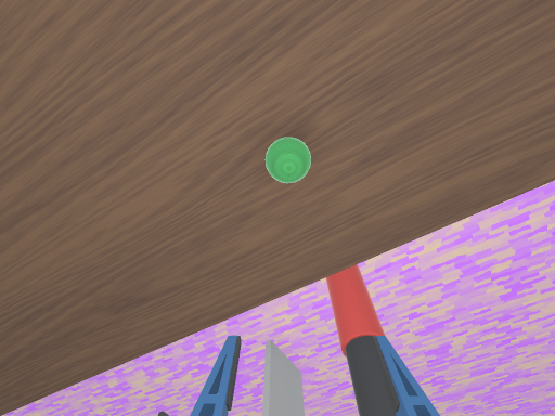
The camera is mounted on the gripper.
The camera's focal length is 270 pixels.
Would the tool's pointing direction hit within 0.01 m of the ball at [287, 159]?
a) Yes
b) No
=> b)
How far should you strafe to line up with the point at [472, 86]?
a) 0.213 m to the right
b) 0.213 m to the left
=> a)
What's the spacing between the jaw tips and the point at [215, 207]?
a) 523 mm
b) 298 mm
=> b)
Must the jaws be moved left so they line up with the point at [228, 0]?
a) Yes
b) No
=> a)
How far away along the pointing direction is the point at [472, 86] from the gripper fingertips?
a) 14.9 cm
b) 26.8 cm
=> b)
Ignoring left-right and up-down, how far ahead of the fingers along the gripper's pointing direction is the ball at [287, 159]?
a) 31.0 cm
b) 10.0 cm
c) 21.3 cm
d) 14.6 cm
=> c)
